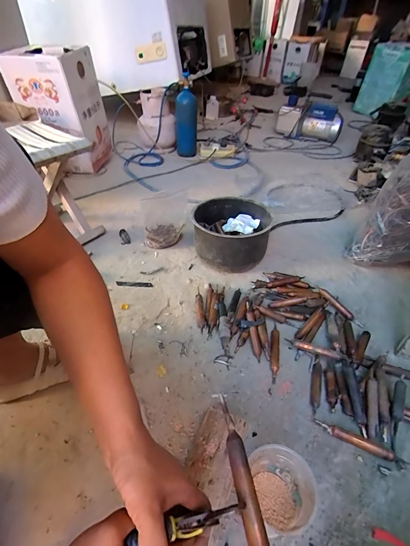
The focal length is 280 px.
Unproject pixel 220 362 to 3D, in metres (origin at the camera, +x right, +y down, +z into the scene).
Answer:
(0.032, 0.193, 0.602)

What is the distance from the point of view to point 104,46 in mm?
1383

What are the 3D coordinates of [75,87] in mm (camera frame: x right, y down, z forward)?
(-503, -720, 1083)

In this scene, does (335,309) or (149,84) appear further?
(149,84)

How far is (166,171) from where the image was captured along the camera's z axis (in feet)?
4.383

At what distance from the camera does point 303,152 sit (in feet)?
5.134

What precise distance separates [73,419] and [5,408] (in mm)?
131

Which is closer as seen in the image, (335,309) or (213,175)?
(335,309)

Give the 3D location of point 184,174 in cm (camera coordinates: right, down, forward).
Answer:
(-10.0, -47.2, 133.6)

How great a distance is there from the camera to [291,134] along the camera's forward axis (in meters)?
1.731

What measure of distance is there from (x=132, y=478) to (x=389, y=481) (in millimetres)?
436

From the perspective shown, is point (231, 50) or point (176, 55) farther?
point (231, 50)

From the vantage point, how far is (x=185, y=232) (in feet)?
3.100

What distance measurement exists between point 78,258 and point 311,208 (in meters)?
0.989

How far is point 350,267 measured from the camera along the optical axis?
33.10 inches

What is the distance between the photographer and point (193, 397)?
547 mm

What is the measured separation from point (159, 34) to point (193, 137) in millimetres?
465

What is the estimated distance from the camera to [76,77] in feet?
3.502

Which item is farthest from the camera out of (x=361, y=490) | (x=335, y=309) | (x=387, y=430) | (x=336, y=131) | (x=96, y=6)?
(x=336, y=131)

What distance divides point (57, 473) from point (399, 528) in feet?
1.709

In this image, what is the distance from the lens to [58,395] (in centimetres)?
53.1

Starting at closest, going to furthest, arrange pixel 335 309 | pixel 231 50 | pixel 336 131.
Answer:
pixel 335 309, pixel 336 131, pixel 231 50

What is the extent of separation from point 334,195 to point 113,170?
0.987 meters
